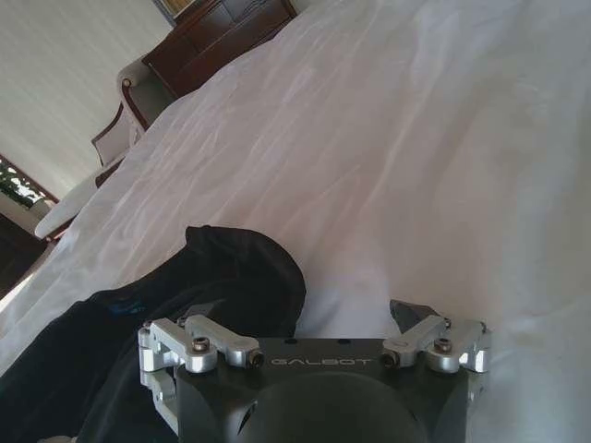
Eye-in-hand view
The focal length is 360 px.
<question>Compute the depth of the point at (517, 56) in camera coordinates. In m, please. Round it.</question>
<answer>0.30 metres.</answer>
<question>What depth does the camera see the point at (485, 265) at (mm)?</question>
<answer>191 millimetres.</answer>
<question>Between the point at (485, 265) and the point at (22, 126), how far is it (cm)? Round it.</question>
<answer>431 centimetres.</answer>
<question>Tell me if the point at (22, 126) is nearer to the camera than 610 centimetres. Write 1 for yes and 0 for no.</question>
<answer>1</answer>
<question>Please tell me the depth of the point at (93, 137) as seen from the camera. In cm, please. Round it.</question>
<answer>350 centimetres.</answer>
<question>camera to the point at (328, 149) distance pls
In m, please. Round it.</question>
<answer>0.38 metres.</answer>
